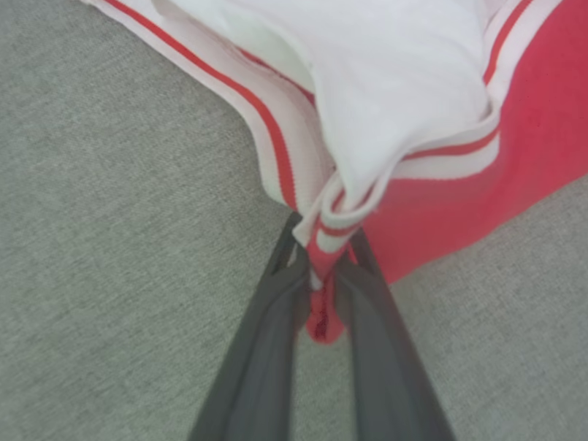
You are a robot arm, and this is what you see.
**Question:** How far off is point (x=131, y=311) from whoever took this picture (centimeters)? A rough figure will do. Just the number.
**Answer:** 14

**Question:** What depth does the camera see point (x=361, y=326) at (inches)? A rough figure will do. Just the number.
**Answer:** 3

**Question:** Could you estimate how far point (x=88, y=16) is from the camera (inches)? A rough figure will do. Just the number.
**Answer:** 6

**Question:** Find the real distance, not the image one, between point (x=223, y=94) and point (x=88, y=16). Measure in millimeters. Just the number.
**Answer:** 68

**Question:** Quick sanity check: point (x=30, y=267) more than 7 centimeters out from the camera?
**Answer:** Yes

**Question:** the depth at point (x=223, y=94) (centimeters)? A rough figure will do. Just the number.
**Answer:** 13

